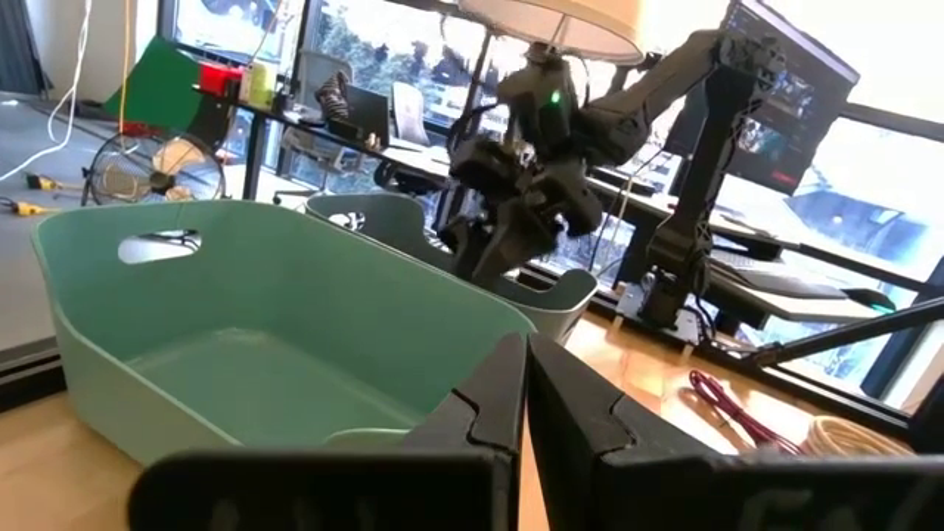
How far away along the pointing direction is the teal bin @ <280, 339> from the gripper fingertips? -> Approximately 0.287 meters
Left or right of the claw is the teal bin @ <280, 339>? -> Left
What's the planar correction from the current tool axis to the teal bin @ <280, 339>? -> 0.189 meters left, 0.152 meters down
